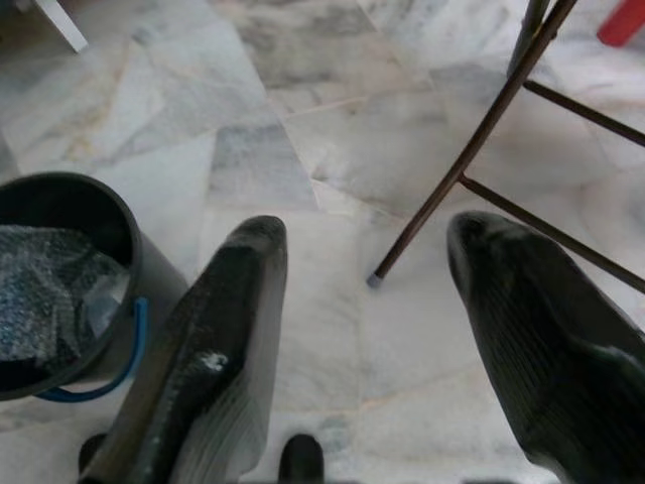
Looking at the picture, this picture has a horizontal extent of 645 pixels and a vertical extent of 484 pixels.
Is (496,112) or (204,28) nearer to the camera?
(496,112)

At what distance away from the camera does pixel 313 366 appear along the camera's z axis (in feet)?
2.375

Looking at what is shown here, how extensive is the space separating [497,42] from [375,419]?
873 mm

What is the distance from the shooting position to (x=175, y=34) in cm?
101.4

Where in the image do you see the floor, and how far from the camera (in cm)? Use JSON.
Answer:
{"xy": [334, 121], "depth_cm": 90.6}

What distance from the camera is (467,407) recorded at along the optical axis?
2.251 feet

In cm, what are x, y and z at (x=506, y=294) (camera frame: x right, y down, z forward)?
(3.3, 1.0, 7.0)

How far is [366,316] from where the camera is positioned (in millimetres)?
751

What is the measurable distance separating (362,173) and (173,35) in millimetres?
601

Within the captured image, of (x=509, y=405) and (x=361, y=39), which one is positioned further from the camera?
(x=361, y=39)

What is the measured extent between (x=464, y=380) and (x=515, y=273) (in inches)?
27.96

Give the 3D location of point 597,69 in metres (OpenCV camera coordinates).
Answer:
(0.630, -0.381, 0.910)

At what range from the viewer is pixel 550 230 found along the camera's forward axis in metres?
0.685

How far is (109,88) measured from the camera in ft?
3.182

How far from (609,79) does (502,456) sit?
0.827 meters

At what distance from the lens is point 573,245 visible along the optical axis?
2.188 feet

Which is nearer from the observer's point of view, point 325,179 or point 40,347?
point 40,347

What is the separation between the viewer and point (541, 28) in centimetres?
52.2
